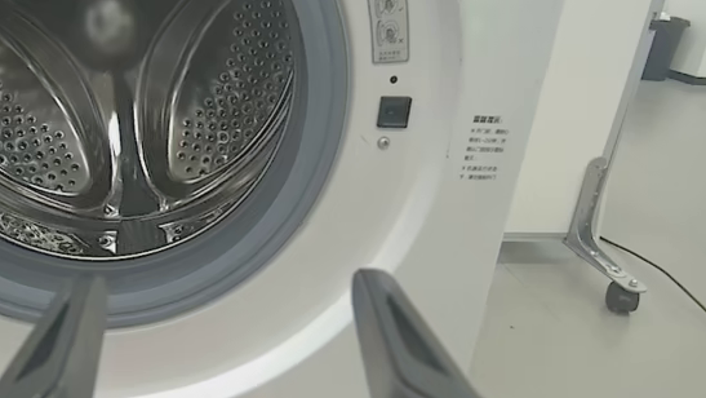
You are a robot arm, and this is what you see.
1. Tell me how far into the scene the point at [342, 374] sits, measured from the camera.
Roughly 0.526 m from the viewpoint.
2. I need to know if the point at [169, 273] is closer than 0.2 m to the camera. True or false?
False
3. I want to know how far the point at [473, 136] is from the camera.
I'd estimate 0.460 m.
4. what is distance between the point at [315, 344] and the point at [169, 273]
I get 0.129 m.
5. please estimate depth for the point at [525, 30]
It's roughly 0.436 m from the lens.
6. Guess how far the point at [154, 337] is from the lens.
The depth is 0.461 m.
